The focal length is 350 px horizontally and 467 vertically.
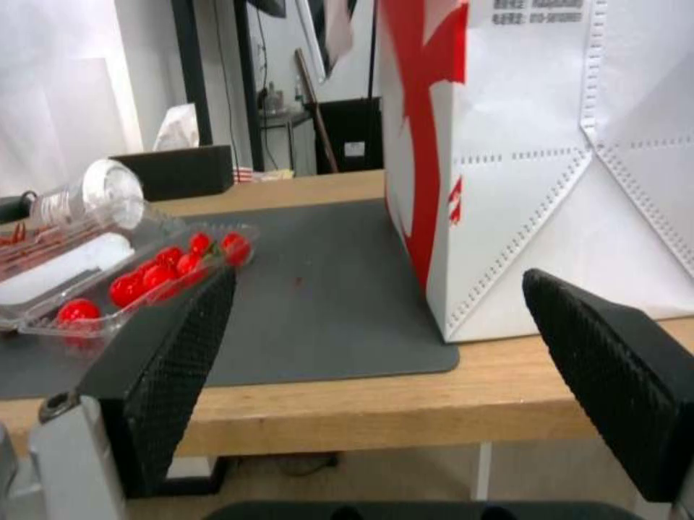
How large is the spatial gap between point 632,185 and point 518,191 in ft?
0.22

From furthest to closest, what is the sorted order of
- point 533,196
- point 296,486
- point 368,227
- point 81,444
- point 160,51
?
point 296,486, point 160,51, point 368,227, point 533,196, point 81,444

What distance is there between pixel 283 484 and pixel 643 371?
1.23 meters

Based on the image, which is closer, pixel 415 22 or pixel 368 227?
pixel 415 22

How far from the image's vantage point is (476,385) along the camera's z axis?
20.8 cm

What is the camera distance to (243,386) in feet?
0.75

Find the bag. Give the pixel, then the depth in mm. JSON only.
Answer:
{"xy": [550, 145], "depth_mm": 198}

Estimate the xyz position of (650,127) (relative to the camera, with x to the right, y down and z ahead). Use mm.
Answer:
(170, -57, 196)

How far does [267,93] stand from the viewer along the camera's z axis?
1.97 m

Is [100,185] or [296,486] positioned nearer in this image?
[100,185]

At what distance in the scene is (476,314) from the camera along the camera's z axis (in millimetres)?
227

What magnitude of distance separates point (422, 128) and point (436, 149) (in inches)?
1.03

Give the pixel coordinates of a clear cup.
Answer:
(95, 196)

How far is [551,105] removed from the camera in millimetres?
192

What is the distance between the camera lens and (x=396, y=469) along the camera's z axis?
3.812ft

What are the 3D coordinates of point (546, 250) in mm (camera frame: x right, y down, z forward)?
(122, -5, 214)

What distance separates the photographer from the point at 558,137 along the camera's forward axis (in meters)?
0.20

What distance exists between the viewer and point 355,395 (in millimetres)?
212

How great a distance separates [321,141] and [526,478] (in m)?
2.22
